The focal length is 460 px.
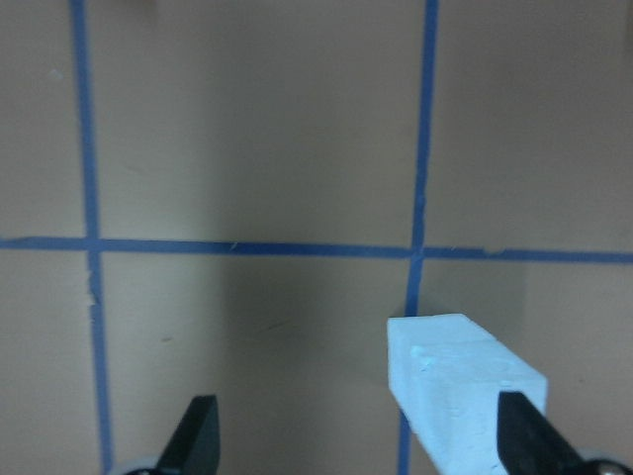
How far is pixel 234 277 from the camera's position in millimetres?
363

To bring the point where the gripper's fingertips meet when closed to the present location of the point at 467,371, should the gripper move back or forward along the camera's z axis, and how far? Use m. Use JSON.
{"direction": "forward", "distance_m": 0.119}

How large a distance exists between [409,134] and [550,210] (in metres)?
0.136

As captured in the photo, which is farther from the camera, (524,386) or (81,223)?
(81,223)

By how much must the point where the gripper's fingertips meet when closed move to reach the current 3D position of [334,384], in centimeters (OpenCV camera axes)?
(0.0, 6.6, 22.5)

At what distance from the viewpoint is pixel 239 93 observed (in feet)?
1.119

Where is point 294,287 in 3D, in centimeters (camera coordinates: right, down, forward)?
(-2.1, 4.1, 36.9)

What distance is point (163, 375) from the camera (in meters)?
0.370

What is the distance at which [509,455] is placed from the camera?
0.448 feet

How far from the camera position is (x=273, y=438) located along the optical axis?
0.388 meters

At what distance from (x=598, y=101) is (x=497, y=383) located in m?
0.252

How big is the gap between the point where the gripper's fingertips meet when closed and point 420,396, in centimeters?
15.5

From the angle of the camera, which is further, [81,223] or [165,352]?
[165,352]

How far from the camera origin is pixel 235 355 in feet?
1.224

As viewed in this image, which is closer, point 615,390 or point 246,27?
point 246,27

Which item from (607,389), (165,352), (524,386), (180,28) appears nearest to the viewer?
(524,386)

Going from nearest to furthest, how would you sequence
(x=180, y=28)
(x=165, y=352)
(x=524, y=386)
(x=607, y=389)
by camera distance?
(x=524, y=386) < (x=180, y=28) < (x=165, y=352) < (x=607, y=389)

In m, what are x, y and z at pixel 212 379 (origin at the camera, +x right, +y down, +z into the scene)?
(-0.089, 0.117, 0.374)

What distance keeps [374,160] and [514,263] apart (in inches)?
5.83

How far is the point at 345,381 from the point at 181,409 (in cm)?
13.7

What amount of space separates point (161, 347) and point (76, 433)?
0.102 m

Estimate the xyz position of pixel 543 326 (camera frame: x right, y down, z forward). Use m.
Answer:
(0.193, 0.077, 0.396)

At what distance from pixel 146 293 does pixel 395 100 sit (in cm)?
24.4

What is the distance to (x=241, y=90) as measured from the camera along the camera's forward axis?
341 mm

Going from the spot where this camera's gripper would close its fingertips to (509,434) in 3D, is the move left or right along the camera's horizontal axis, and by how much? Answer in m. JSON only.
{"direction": "right", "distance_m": 0.045}

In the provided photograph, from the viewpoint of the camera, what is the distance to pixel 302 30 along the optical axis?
1.109 feet

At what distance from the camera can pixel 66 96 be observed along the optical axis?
0.330m
